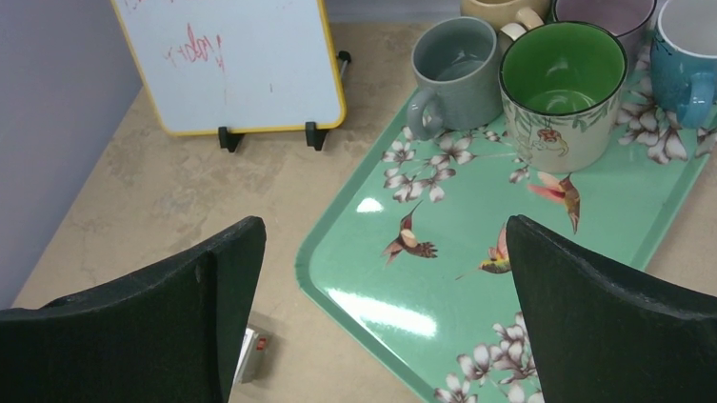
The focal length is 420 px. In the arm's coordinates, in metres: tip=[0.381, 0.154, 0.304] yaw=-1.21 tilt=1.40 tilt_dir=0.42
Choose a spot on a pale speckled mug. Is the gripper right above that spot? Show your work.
Pale speckled mug: pixel (456, 50)
Where the gripper would land: (496, 332)
Error right in the image ≈ 0.001 m
Error up in the image ≈ 0.296 m
Image right, in the arm's axes = (cos(yaw), sin(yaw)) = (cos(-1.21), sin(-1.21)) = (0.353, -0.936)
Image up, in the arm's axes = (-sin(yaw), cos(yaw)) = (0.936, 0.353)
Move = error right × image right + error up × image up = 0.001 × (0.353, -0.936) + 0.296 × (0.936, 0.353) = (0.277, 0.104) m
Target = tip + move = (0.381, 0.154) + (0.277, 0.104) = (0.658, 0.258) m
Length of the move = √(0.277² + 0.104²) = 0.296 m
Lined up (within 0.02 m)? 0.296 ≥ 0.02, so no
